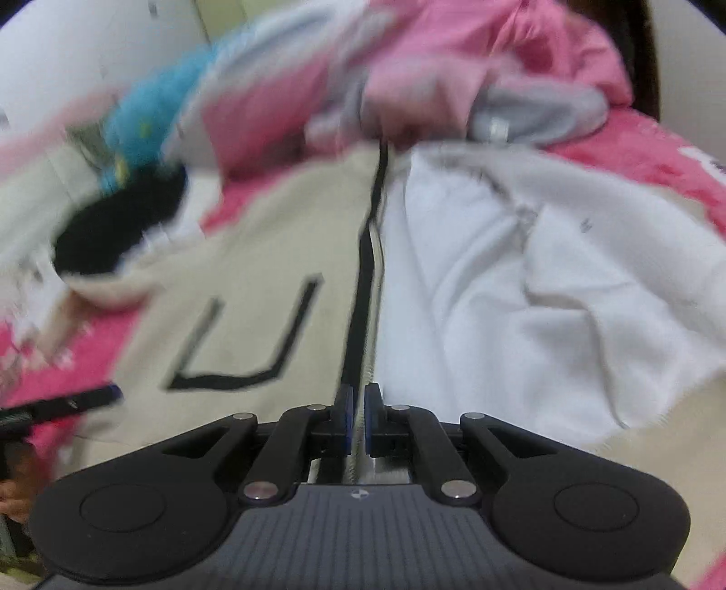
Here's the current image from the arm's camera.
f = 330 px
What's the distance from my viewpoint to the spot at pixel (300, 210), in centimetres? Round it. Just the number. 41
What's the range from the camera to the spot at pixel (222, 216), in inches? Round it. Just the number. 21
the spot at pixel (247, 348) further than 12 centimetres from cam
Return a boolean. True
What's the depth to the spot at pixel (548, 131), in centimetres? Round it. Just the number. 42
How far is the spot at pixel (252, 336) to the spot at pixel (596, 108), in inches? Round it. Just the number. 27
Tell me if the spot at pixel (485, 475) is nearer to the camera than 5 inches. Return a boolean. True
